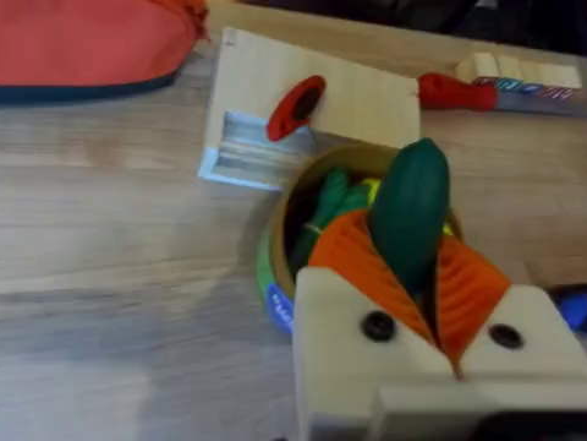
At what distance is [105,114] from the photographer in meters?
0.379

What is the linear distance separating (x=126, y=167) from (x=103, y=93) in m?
0.061

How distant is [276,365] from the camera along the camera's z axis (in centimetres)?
34.5

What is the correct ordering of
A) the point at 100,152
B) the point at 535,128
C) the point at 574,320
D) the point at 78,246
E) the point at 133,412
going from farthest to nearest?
the point at 535,128
the point at 574,320
the point at 100,152
the point at 78,246
the point at 133,412

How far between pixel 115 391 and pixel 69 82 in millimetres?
228

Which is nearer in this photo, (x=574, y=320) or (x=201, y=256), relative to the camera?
(x=201, y=256)

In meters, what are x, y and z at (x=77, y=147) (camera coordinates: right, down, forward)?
(-0.176, -0.059, 0.360)

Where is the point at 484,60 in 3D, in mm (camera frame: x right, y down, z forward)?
(228, -190, 537)

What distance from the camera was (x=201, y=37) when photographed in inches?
14.21

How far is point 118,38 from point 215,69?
3.59 inches

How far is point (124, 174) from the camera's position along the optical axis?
1.194 feet

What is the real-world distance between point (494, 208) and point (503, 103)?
14.3cm

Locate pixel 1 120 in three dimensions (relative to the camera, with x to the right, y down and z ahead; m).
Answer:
(-0.230, -0.079, 0.347)

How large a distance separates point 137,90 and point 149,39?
0.067 m

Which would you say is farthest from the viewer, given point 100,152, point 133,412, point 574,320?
point 574,320

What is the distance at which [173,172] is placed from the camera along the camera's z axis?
0.380m

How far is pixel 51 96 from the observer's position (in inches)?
13.51

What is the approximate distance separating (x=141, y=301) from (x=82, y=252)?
5.7 cm

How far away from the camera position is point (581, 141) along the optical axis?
586 mm

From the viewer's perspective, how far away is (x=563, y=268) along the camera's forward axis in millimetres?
489

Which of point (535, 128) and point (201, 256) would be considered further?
point (535, 128)

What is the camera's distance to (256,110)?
36.8 cm

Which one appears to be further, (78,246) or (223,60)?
(223,60)
